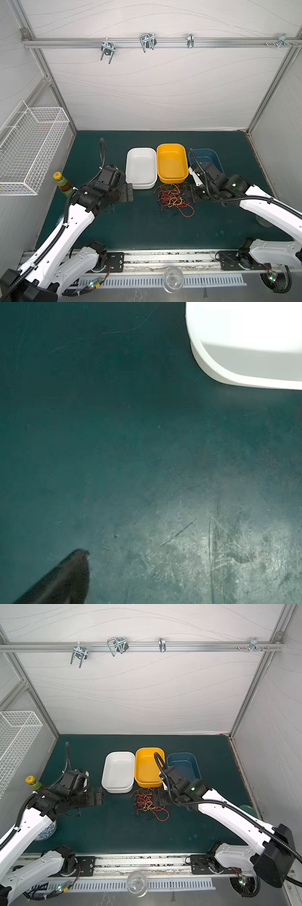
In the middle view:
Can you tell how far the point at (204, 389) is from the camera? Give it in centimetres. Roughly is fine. approximately 25 centimetres
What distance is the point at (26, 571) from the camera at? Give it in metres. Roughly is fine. approximately 0.26 metres
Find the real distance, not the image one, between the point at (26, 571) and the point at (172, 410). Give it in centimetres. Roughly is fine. approximately 18 centimetres
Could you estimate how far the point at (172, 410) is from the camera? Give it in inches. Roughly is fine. approximately 10 inches
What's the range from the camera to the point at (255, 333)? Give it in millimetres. approximately 239 millimetres
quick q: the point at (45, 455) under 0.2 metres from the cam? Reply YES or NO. NO
